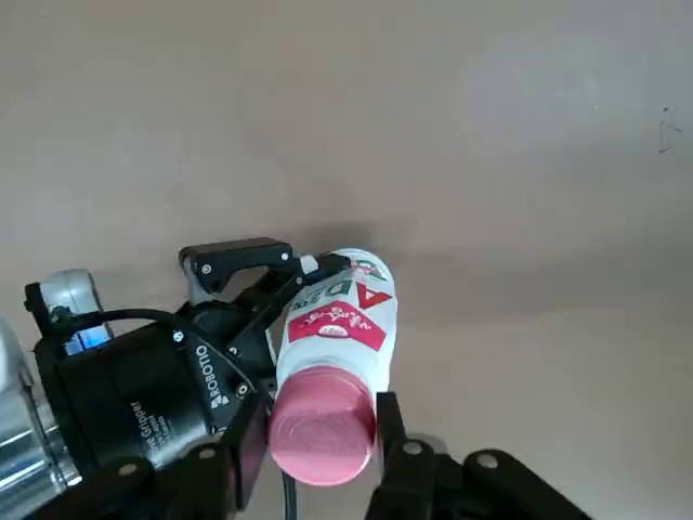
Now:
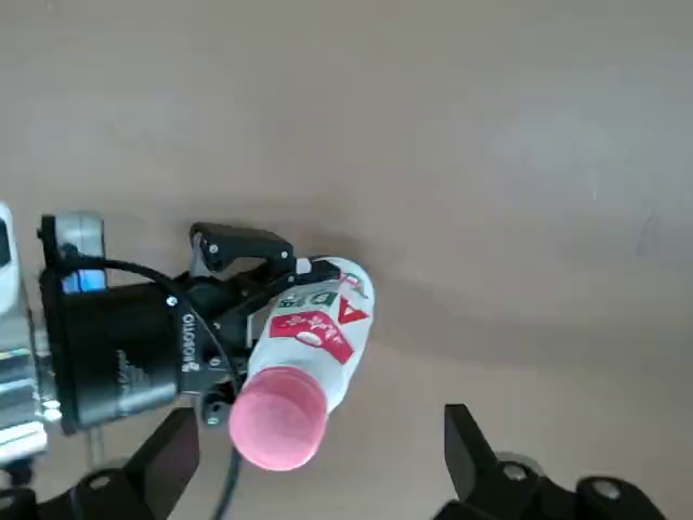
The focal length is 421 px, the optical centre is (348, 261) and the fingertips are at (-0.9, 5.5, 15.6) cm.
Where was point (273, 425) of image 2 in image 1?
[316, 433]
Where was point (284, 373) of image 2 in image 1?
[314, 373]
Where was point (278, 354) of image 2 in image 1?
[304, 356]
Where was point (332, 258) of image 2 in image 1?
[339, 250]
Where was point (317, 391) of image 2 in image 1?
[356, 383]
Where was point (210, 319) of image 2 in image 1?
[224, 344]
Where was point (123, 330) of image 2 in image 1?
[134, 381]
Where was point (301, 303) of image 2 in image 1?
[316, 299]
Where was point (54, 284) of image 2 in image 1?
[52, 352]
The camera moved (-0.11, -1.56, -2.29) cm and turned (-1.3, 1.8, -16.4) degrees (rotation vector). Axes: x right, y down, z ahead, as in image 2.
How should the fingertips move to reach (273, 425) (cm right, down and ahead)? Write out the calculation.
Same point in image 1: (316, 433)
Lens distortion: small
Corrected for the turn = (316, 433) rotated by (1.3, -1.8, 16.4) degrees = (257, 405)
Shift in y = 405 - 425 = -20 px
Pixels from centre = 405 - 261 = 144 px
Depth = (focal length × move down - pixels from centre × move ahead) / shift = (421 × (-1.56) - 144 × (-2.29)) / (-20) = (-656.76 - (-329.76)) / (-20) = -327 / (-20) = 16.4 cm
Right of the camera = (x - centre x) × depth / focal length = (273 - 348) × 16.4 / 421 = -2.9 cm
Down from the camera = (y - centre y) × depth / focal length = (425 - 261) × 16.4 / 421 = 6.4 cm
Offset = (right, down, depth) - fingertips = (-2.9, 6.4, 16.4) - (-0.9, 5.5, 15.6) = (-2.0, 0.9, 0.8) cm
Between the fingers? maybe
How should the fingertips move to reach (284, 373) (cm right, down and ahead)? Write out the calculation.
Same point in image 1: (314, 373)
Lens distortion: small
Corrected for the turn = (314, 373) rotated by (1.3, -1.8, 16.4) degrees = (272, 347)
Shift in y = 347 - 373 = -26 px
Pixels from centre = 347 - 261 = 86 px
Depth = (focal length × move down - pixels from centre × move ahead) / shift = (421 × (-1.56) - 86 × (-2.29)) / (-26) = (-656.76 - (-196.94)) / (-26) = -459.82 / (-26) = 17.7 cm
Right of the camera = (x - centre x) × depth / focal length = (284 - 348) × 17.7 / 421 = -2.7 cm
Down from the camera = (y - centre y) × depth / focal length = (373 - 261) × 17.7 / 421 = 4.7 cm
Offset = (right, down, depth) - fingertips = (-2.7, 4.7, 17.7) - (-0.9, 5.5, 15.6) = (-1.8, -0.8, 2.1) cm
Between the fingers? no
